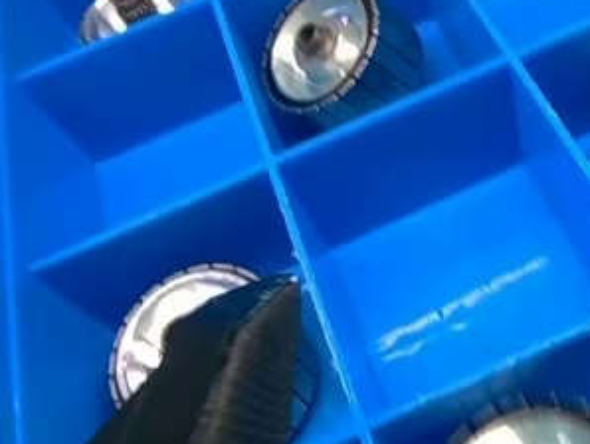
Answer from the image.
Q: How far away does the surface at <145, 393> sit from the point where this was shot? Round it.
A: 8cm
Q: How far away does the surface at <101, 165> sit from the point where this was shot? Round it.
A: 21cm
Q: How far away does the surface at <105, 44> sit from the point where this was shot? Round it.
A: 20cm
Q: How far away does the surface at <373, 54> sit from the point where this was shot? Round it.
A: 17cm
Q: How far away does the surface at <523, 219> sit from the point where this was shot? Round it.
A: 16cm
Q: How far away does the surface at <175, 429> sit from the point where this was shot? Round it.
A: 7cm
